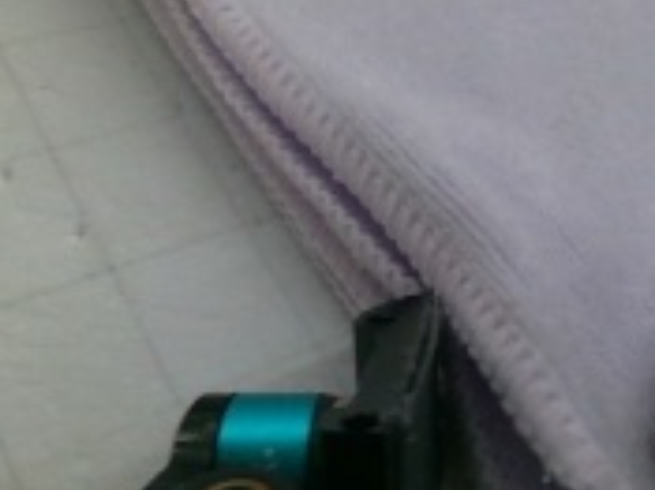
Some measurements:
1. Determine whether the surface at <271, 147> is positioned farther from the camera than the surface at <540, 50>.
1. No
2. Yes
1.
2. From this vantage point, how far off is the surface at <465, 170>?
1. 2.5 inches
2. 4.2 inches
3. 1.5 inches
2.
3. Which is the more distant of the surface at <537, 379> and the surface at <151, 469>?
1. the surface at <537, 379>
2. the surface at <151, 469>
2.
4. How far back from the lens is the surface at <159, 267>?
1. 10.0 inches
2. 2.3 inches
3. 4.8 inches
3.
5. Find the depth of the surface at <293, 129>.
1. 11.0 inches
2. 4.4 inches
3. 7.0 inches
2.
6. How far off is the surface at <540, 50> from the surface at <465, 170>?
1. 3.4 inches
2. 2.0 inches
2.
